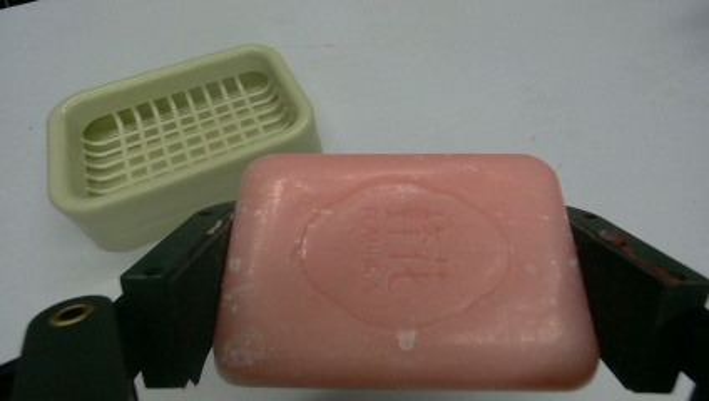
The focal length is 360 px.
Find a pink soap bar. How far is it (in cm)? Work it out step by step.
Pixel: (402, 286)
Edges: (226, 272), (579, 272)
Apparent size = 579 − 226 = 353 px
Physical size ≈ 7.4 cm
Depth = focal length × physical size / apparent size = 360 × 7.4 / 353 = 7.5 cm
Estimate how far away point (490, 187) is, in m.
0.081
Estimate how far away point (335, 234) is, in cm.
7.7
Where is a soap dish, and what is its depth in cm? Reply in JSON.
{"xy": [158, 136], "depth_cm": 19.3}
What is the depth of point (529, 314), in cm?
7.0
